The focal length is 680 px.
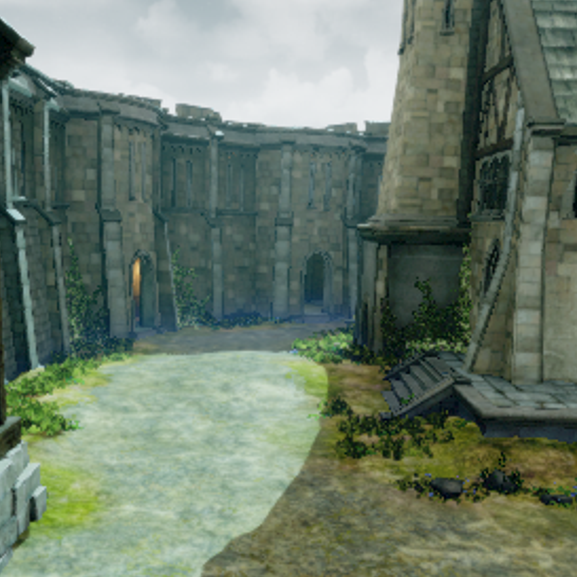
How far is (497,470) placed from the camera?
13810 mm

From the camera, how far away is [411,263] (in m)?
24.2

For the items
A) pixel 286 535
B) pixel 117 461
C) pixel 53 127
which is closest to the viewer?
pixel 286 535

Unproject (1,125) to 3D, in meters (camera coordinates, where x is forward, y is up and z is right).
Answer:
(20.93, 4.91, -8.90)

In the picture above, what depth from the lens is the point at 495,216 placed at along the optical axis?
67.9 ft

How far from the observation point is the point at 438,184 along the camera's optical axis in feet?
79.8

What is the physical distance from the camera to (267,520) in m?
11.6

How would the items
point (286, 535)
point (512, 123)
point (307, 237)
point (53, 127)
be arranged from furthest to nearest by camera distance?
point (307, 237) > point (53, 127) > point (512, 123) > point (286, 535)

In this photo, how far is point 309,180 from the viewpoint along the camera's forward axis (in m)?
38.7

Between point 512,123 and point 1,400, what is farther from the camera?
point 512,123

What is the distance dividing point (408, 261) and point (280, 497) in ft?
43.4

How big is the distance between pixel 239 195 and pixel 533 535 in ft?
95.0

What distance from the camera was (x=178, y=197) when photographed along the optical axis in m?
35.2

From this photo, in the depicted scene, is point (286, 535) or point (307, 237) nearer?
point (286, 535)

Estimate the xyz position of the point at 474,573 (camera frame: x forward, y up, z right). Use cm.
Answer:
(1019, -442, 284)

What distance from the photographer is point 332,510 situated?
40.7 feet

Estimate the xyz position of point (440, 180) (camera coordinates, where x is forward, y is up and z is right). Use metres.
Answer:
(24.32, 3.56, 5.14)

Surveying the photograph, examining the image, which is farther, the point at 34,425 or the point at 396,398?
the point at 396,398

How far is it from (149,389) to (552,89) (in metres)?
13.7

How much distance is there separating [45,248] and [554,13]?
18276mm

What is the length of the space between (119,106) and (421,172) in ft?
43.5

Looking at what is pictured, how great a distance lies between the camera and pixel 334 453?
50.8 ft

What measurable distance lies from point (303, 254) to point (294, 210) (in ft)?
8.23
